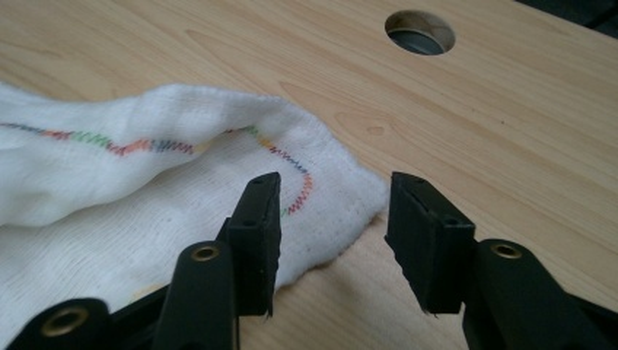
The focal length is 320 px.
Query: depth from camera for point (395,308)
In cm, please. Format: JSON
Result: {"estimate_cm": 12.9}
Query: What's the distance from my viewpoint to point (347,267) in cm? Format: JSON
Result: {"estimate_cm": 13.6}
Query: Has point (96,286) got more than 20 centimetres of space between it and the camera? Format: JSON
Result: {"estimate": false}
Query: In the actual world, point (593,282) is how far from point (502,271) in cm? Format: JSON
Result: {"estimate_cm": 12.5}
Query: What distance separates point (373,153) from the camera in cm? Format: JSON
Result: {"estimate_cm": 16.7}
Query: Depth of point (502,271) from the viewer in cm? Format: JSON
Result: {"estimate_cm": 6.0}
